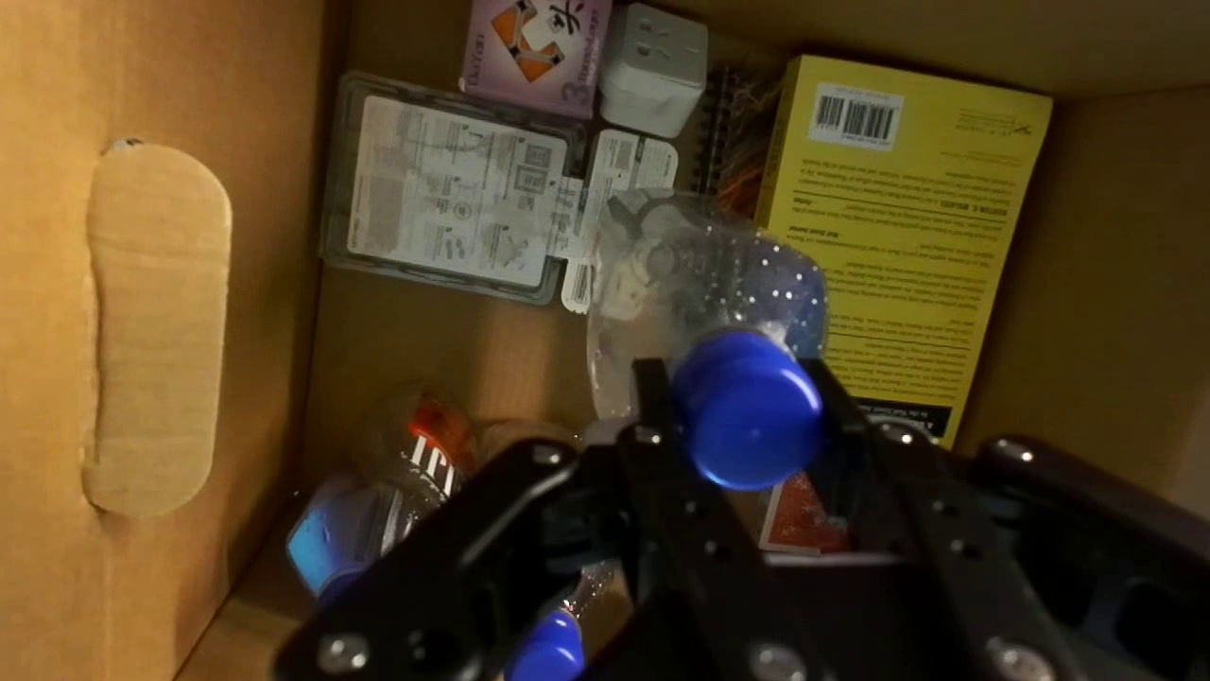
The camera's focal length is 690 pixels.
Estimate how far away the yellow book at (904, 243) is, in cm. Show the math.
True size ≈ 14.2 cm
Edges: (760, 201), (1000, 272)
Size in the image = √((1000 - 760)² + (272 - 201)²) = 250 px
Distance = focal length × true size / size in the image = 690 × 14.2 / 250 = 39.2 cm
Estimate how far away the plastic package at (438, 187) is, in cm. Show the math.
True size ≈ 11.4 cm
Edges: (330, 166), (557, 211)
Size in the image = √((557 - 330)² + (211 - 166)²) = 231 px
Distance = focal length × true size / size in the image = 690 × 11.4 / 231 = 34.1 cm
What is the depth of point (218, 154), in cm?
23.3
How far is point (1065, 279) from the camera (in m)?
0.354
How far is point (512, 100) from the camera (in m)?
0.314
